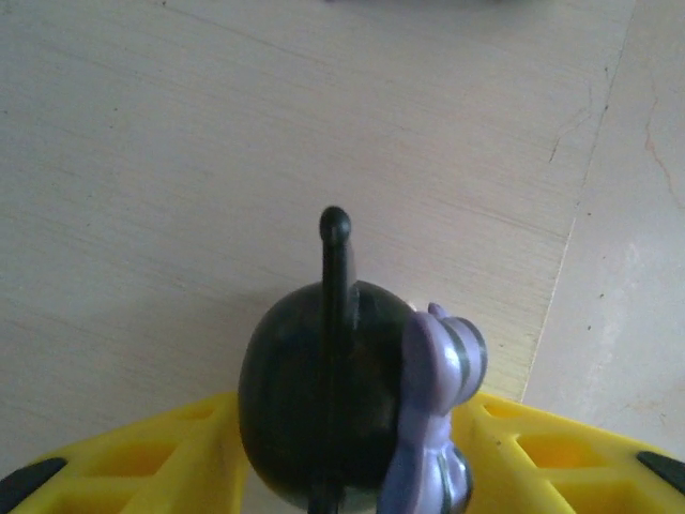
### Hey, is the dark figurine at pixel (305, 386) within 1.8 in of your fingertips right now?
Yep

